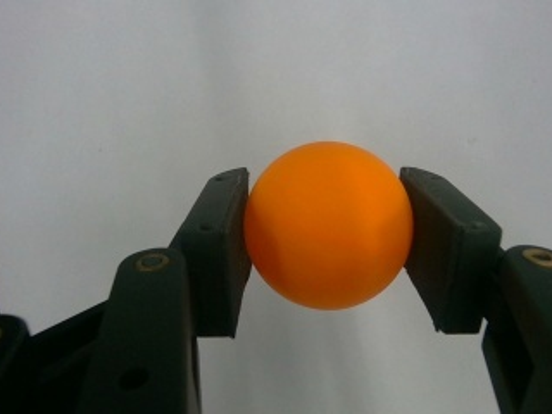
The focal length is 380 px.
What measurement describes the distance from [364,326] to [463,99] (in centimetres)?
11.9

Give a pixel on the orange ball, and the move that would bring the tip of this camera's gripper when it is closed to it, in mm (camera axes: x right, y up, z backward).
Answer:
(328,225), offset (-3, 4, 24)

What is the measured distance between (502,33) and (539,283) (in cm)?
16.2

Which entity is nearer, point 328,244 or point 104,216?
point 328,244

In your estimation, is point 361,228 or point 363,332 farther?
point 363,332

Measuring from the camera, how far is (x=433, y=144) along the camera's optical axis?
0.576ft

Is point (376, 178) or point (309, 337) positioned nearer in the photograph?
point (376, 178)

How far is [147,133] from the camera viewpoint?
7.56 inches

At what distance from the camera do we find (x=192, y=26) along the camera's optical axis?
0.194 m

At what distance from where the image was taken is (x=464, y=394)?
6.54 inches

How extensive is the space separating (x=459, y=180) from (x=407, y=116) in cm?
3.9

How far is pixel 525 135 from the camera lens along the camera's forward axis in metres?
0.171

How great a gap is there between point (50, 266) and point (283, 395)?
0.432 ft

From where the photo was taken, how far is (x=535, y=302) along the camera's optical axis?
59 millimetres

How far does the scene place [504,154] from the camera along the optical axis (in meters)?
0.172

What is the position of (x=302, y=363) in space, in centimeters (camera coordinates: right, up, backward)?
(1.3, -7.4, -17.6)

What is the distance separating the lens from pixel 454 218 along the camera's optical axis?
77 millimetres

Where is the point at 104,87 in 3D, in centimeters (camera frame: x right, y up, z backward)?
(-8.8, 6.2, -19.7)
